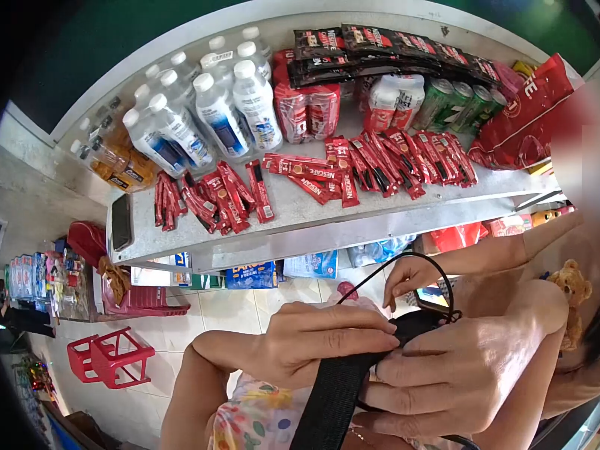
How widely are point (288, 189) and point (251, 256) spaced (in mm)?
470

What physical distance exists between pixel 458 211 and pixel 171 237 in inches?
40.78

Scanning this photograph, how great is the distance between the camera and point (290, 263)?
3.843ft

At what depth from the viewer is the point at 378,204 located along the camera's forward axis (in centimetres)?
43.1

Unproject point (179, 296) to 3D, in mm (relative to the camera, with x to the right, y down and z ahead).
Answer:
(-852, 472, 1389)

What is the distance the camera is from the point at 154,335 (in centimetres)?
141.9

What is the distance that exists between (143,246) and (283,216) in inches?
13.75

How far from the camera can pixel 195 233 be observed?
453mm

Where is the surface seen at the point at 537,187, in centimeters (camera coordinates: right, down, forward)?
(70.4, -13.7, 40.5)

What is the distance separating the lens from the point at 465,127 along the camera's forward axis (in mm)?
436

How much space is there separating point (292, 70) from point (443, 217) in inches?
31.71

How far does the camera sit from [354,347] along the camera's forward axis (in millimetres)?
120

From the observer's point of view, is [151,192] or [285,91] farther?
[151,192]

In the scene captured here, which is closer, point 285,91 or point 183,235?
point 285,91

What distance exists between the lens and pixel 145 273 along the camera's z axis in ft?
2.457

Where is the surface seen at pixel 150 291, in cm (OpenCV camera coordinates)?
(-81.7, 33.1, 100.9)

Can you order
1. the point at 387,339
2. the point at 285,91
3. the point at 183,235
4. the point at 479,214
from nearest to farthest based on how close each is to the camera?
the point at 387,339 < the point at 285,91 < the point at 183,235 < the point at 479,214

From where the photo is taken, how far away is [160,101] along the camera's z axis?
11.05 inches

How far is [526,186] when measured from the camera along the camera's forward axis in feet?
1.335

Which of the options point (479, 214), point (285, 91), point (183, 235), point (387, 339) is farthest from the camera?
point (479, 214)

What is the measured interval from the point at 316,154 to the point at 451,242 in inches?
33.04

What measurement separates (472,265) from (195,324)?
1.626 m
